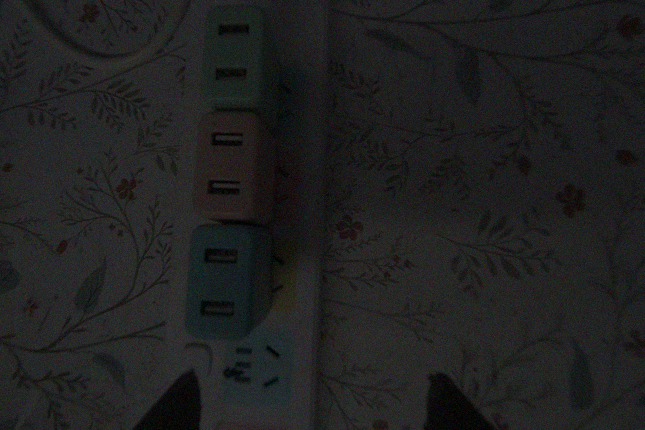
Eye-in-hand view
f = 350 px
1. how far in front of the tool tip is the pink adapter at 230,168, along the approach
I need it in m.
The approach-axis offset between the TCP and the pink adapter at 230,168 is 0.064m.
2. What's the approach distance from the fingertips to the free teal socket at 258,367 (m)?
Only counting the approach direction, the free teal socket at 258,367 is forward of the fingertip plane by 0.056m.
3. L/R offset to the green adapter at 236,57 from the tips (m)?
With respect to the gripper tips, the lateral displacement of the green adapter at 236,57 is 0.030m to the left.
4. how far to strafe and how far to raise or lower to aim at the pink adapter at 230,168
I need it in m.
Centering the claw on the pink adapter at 230,168 means moving it 0.031m to the left and 0.035m up.
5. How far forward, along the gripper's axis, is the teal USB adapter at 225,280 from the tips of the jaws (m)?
Ignoring sideways offset, the teal USB adapter at 225,280 is ahead of the fingertips along the tool axis by 0.042m.
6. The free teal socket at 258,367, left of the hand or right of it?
Relative to my fingers, the free teal socket at 258,367 is on my left.
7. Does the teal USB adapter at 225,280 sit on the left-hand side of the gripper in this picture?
yes
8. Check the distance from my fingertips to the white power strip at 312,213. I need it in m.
Right now, the white power strip at 312,213 is 0.093m from the gripper tips.
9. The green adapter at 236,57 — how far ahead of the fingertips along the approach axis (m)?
For the fingertips to be even with the green adapter at 236,57, the arm must advance 0.087m.
